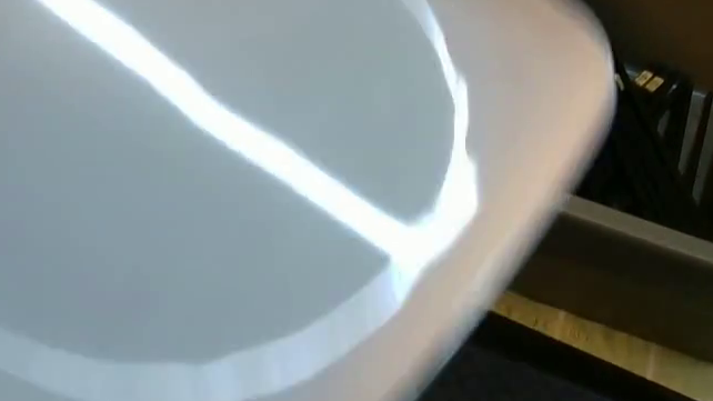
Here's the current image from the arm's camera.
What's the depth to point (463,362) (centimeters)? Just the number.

46.9

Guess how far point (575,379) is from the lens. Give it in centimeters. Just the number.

46.8

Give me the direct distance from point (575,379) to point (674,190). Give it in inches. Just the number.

6.1

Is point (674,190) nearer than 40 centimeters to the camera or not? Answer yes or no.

no

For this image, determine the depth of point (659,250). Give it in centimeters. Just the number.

42.7

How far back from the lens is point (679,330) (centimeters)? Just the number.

48.2

